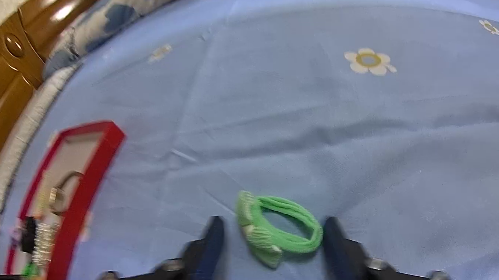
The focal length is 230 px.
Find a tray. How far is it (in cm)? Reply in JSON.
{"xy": [86, 177], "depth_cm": 17.3}
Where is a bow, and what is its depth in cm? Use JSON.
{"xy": [277, 230], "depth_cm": 11.5}
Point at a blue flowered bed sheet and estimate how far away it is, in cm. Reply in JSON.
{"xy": [340, 113], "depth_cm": 16.2}
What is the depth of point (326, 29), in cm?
23.3
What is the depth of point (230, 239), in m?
0.13
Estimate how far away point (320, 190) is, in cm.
13.4
